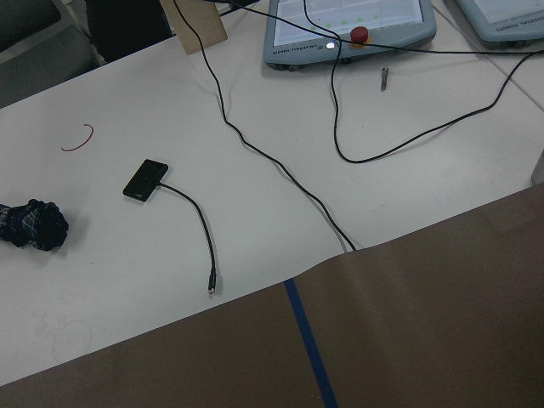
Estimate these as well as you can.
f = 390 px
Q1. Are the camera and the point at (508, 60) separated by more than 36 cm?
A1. Yes

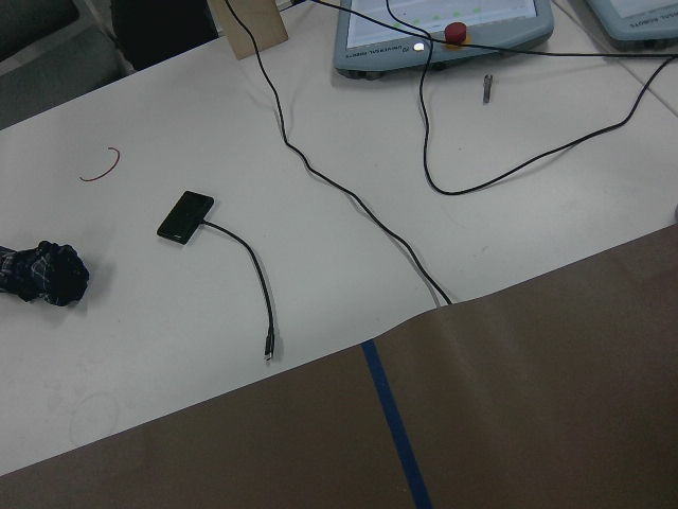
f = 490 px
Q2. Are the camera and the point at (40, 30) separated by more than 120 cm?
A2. Yes

